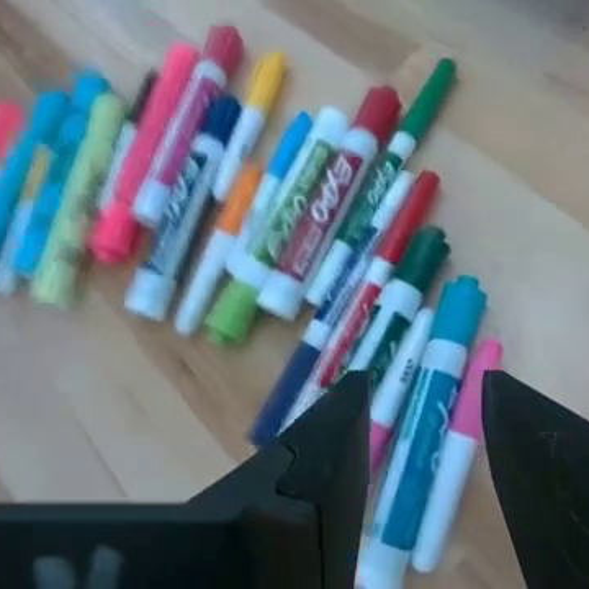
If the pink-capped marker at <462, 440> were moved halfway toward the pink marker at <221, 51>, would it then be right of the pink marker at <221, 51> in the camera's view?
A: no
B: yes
B: yes
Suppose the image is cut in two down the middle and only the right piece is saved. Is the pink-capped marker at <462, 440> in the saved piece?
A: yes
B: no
A: yes
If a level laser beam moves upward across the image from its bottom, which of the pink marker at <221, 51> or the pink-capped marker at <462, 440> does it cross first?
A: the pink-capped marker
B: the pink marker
A: the pink-capped marker
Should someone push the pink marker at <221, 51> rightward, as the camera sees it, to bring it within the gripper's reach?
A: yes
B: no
A: yes
